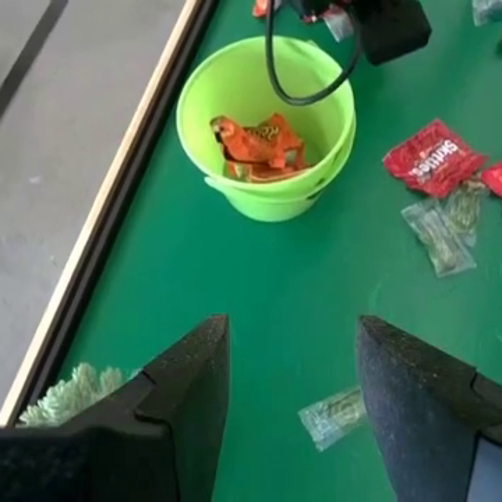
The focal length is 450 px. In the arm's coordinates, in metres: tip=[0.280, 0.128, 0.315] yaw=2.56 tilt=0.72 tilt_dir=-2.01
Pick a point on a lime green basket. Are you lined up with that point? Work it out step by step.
Lime green basket: pixel (229, 91)
Spot straight below the gripper: (313, 402)
Gap right in the image ≈ -0.063 m
Gap up in the image ≈ 0.278 m
Image right, in the arm's axes = (cos(yaw), sin(yaw)) = (cos(2.56), sin(2.56)) = (-0.836, 0.549)
Image up, in the arm's axes = (-sin(yaw), cos(yaw)) = (-0.549, -0.836)
Move = gap right × image right + gap up × image up = -0.063 × (-0.836, 0.549) + 0.278 × (-0.549, -0.836) = (-0.100, -0.267) m
Target = tip + move = (0.280, 0.128) + (-0.100, -0.267) = (0.180, -0.139) m
Length of the move = √((-0.100)² + (-0.267)²) = 0.285 m
Lined up (within 0.02 m)? 0.285 ≥ 0.02, so no
